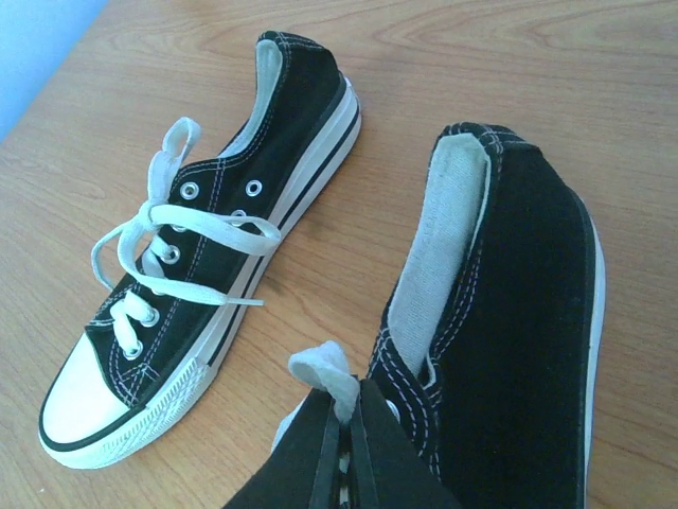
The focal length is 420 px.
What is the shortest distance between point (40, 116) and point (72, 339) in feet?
1.228

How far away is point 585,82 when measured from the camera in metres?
0.191

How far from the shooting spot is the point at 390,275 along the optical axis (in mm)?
197

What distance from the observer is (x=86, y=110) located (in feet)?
1.485

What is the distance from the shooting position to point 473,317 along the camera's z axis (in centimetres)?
13.5

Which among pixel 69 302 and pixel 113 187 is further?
pixel 113 187

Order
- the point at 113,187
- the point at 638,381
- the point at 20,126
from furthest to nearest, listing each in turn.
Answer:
1. the point at 20,126
2. the point at 113,187
3. the point at 638,381

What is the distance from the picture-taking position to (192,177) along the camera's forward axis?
0.219 m

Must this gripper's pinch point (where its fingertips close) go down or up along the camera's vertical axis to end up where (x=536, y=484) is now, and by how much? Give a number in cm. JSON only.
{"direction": "down", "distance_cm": 3.1}

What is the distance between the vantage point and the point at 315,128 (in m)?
0.220

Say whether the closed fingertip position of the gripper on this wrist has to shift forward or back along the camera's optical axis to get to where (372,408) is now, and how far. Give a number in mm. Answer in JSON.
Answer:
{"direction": "back", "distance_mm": 20}

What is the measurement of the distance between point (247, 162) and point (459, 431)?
16.6 centimetres

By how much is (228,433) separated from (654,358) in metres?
0.180

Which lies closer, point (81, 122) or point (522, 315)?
point (522, 315)

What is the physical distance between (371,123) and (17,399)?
31.0 cm

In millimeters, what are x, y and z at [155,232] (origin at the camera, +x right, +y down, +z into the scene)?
(-94, -11, 210)

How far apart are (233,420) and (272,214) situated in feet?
0.344

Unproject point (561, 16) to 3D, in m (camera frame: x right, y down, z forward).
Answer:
(0.114, -0.122, 0.211)

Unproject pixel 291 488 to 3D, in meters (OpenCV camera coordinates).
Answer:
(-0.006, 0.030, 0.053)

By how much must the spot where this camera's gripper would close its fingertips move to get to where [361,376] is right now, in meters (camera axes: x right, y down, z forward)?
(0.009, 0.020, 0.087)

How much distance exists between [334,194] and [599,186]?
0.128 m

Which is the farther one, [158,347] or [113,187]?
[113,187]

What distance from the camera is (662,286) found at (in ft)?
0.476

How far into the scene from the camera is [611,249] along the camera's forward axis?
0.516 feet

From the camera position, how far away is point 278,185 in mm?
215

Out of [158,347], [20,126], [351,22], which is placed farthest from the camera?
[20,126]

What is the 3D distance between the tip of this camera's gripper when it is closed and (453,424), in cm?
4.8
